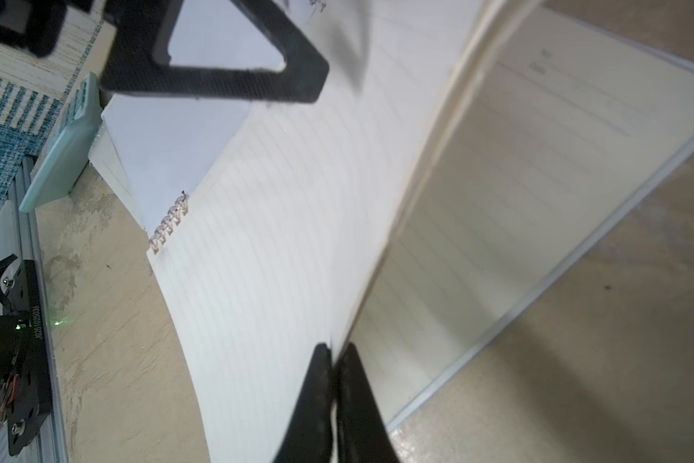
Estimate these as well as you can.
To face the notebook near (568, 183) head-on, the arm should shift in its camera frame up.
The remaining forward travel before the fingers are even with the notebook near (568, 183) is four centimetres.
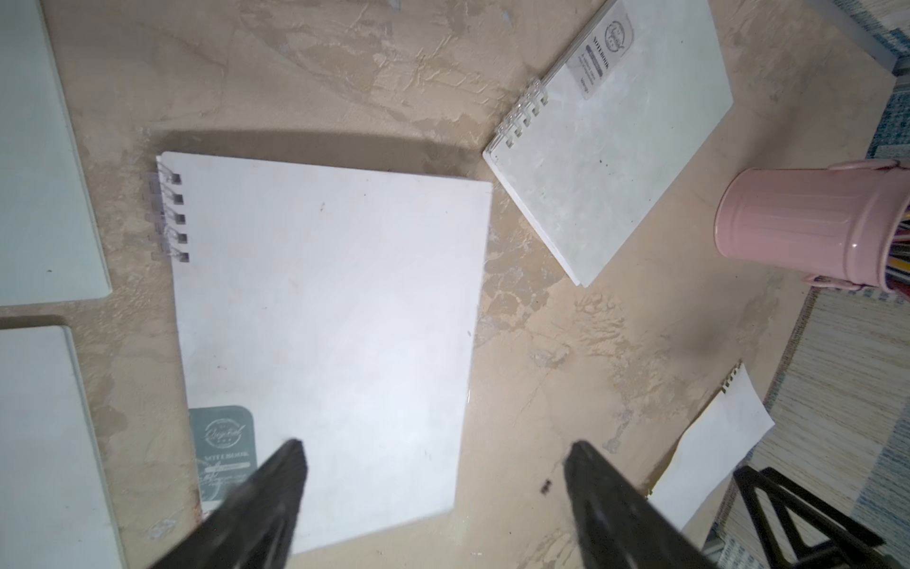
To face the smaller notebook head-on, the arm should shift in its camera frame up.
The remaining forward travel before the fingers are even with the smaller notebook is twenty-one centimetres.
